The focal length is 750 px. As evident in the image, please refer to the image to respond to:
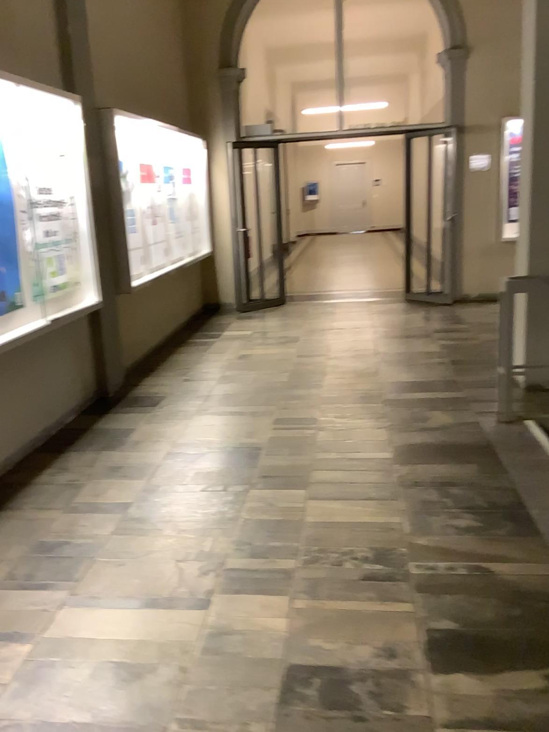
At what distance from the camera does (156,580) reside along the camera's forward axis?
296 cm

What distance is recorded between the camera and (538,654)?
2416 millimetres

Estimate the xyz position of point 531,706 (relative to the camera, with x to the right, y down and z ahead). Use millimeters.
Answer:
(747, 990, 2182)

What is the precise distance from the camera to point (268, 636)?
257cm

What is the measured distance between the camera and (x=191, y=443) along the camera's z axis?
4.59 m

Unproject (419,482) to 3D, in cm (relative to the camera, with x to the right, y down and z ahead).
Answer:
(75, 60, 387)

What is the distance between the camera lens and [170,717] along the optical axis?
7.13 feet

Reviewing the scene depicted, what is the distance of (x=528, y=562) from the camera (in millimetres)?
3016

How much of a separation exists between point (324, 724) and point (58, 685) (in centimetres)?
85

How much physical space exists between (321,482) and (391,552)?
2.73 ft

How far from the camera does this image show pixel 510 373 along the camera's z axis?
5000mm

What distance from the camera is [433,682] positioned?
7.56ft

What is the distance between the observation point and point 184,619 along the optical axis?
2.69 meters

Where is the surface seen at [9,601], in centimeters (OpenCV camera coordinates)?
(-103, 91, 285)

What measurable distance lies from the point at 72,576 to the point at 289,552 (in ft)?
2.97

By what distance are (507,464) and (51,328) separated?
295cm
